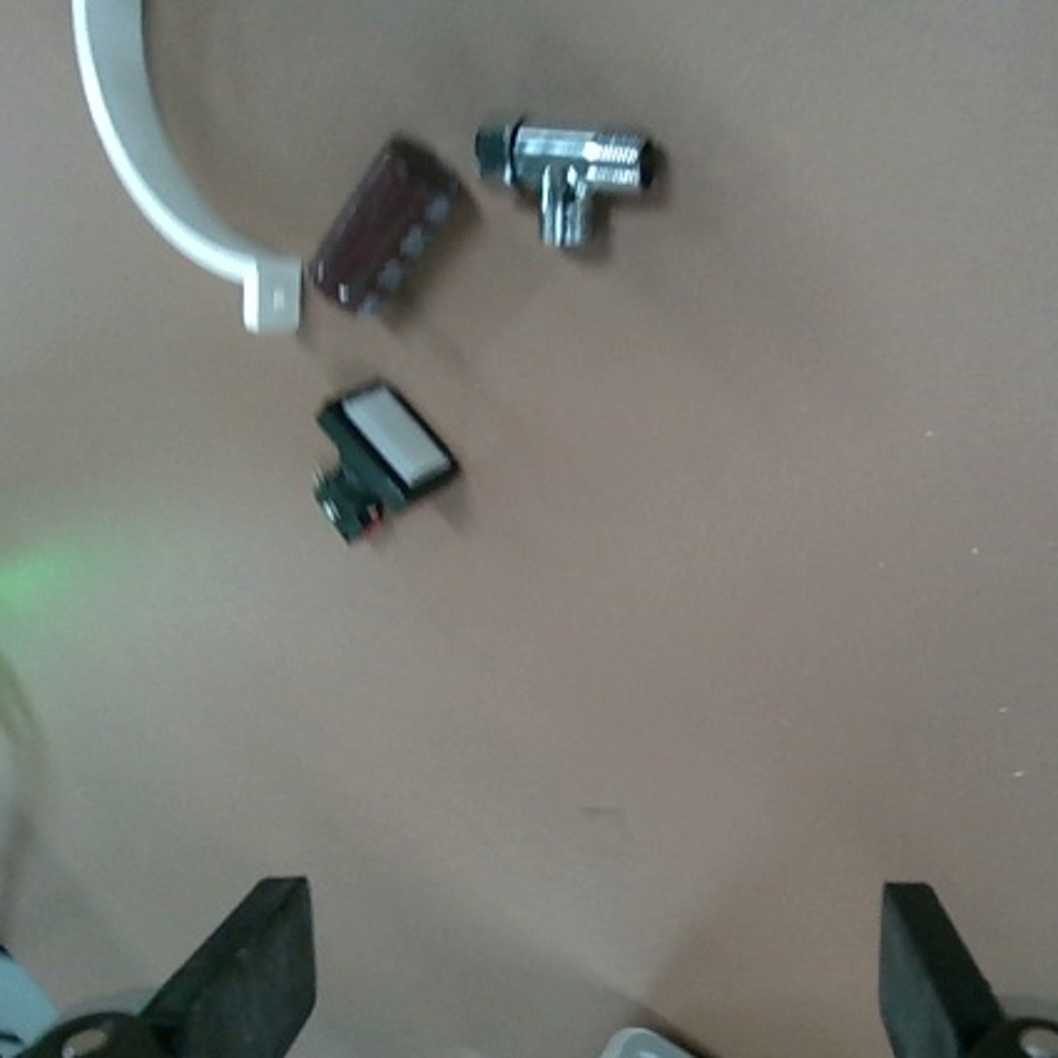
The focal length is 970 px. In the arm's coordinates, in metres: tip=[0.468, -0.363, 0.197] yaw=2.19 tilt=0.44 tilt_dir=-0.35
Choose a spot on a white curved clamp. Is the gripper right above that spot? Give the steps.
White curved clamp: at (110, 43)
Spot straight below the gripper: (835, 567)
Gap right in the image ≈ -0.283 m
Gap up in the image ≈ 0.188 m
Image right, in the arm's axes = (cos(yaw), sin(yaw)) = (cos(2.19), sin(2.19)) = (-0.580, 0.814)
Image up, in the arm's axes = (-sin(yaw), cos(yaw)) = (-0.814, -0.580)
Move = gap right × image right + gap up × image up = -0.283 × (-0.580, 0.814) + 0.188 × (-0.814, -0.580) = (0.011, -0.339) m
New position = tip + move = (0.468, -0.363) + (0.011, -0.339) = (0.479, -0.702) m
Length of the move = √(0.011² + (-0.339)²) = 0.339 m
Lined up (within 0.02 m)? 0.339 ≥ 0.02, so no
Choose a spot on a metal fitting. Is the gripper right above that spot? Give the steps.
Metal fitting: at (558, 163)
Spot straight below the gripper: (835, 567)
Gap right in the image ≈ -0.090 m
Gap up in the image ≈ 0.137 m
Image right, in the arm's axes = (cos(yaw), sin(yaw)) = (cos(2.19), sin(2.19)) = (-0.580, 0.814)
Image up, in the arm's axes = (-sin(yaw), cos(yaw)) = (-0.814, -0.580)
Move = gap right × image right + gap up × image up = -0.090 × (-0.580, 0.814) + 0.137 × (-0.814, -0.580) = (-0.059, -0.153) m
New position = tip + move = (0.468, -0.363) + (-0.059, -0.153) = (0.409, -0.516) m
Length of the move = √((-0.059)² + (-0.153)²) = 0.164 m
Lined up (within 0.02 m)? 0.164 ≥ 0.02, so no
